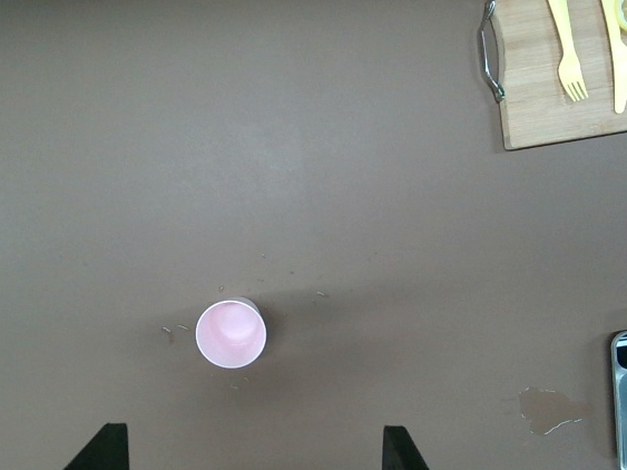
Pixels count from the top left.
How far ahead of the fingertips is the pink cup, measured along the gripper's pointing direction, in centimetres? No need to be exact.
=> 38 centimeters
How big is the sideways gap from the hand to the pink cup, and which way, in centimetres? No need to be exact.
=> 6 centimeters left
